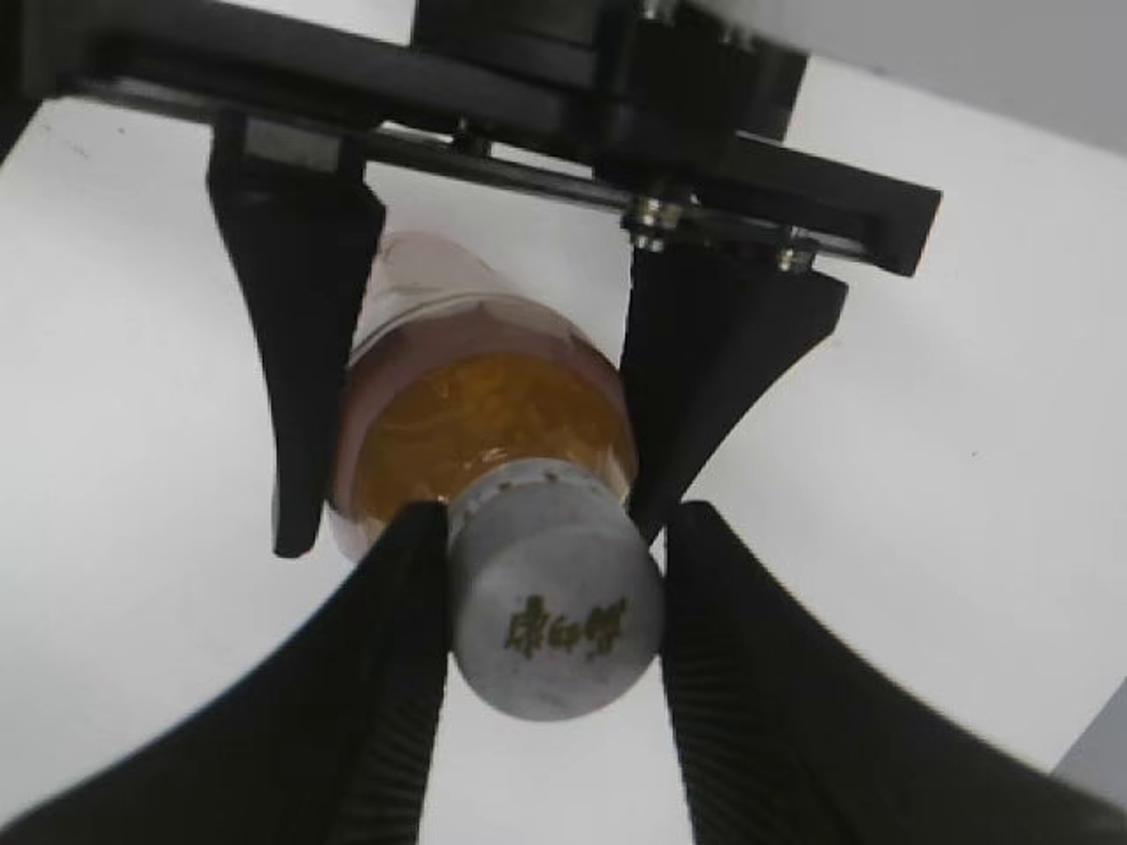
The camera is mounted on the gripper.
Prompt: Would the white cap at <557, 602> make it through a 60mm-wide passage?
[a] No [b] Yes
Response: b

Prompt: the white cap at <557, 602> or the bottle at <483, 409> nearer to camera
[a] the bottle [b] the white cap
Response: b

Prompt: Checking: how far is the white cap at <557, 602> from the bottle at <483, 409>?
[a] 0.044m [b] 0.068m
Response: a

